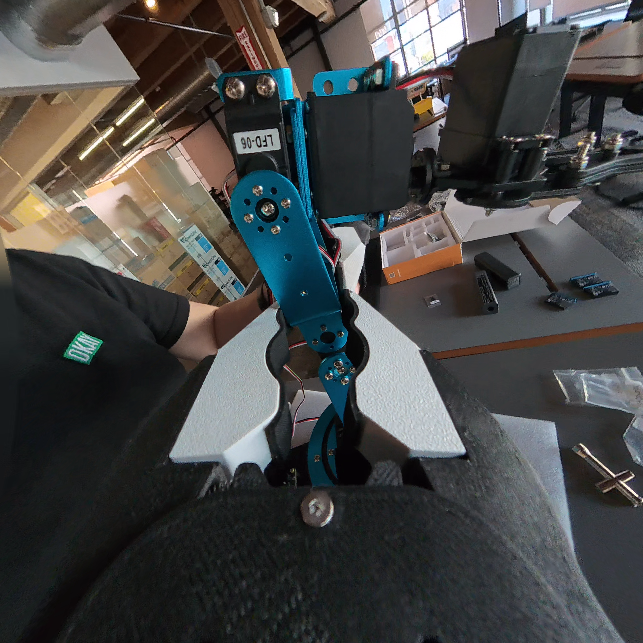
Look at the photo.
<question>What is the depth value of the orange box at pixel (421, 250)? Give it in centimetres. Roughly is fine. Leave out the unit.</question>
<answer>108</answer>
<question>How far into the scene is the spot at pixel (480, 541), counting from the camera? Give it in centimetres. Roughly is fine. Leave out the unit.</question>
<answer>5</answer>
<question>How far from the camera would you say the spot at pixel (614, 482) is? Give it in centimetres. Roughly is fine. Leave out the unit.</question>
<answer>20</answer>
<question>Is the spot at pixel (373, 438) more distant from the camera than 10 centimeters? (Y/N)</question>
<answer>N</answer>
<question>What is the Euclidean distance between the orange box at pixel (421, 250) and the spot at pixel (311, 139)? Give it in centimetres. Roughly is fine. Leave out the unit.</question>
<answer>108</answer>
